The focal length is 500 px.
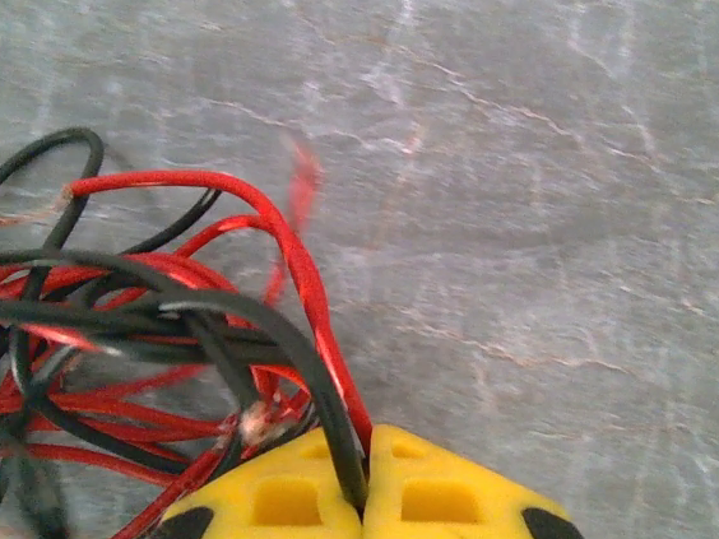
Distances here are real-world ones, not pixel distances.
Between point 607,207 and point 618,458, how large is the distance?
0.070m

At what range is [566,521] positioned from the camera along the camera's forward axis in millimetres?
61

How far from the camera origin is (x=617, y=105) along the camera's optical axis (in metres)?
0.148

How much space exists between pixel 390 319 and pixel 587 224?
0.063 meters

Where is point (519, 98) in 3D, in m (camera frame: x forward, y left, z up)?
(0.148, -0.048, 0.051)

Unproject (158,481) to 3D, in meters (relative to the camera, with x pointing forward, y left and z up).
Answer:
(0.128, 0.051, -0.054)

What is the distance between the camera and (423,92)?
148mm

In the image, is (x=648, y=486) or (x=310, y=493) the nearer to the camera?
(x=310, y=493)

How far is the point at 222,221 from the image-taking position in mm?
139

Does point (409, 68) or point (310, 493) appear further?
point (409, 68)

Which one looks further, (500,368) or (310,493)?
(500,368)

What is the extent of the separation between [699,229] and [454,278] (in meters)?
0.074

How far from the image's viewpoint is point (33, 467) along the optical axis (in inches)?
5.14

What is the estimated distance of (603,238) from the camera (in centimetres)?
14.3

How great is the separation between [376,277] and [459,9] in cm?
8.7

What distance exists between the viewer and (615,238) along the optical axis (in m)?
0.143

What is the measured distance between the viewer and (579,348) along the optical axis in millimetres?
138

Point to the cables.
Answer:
(144, 321)
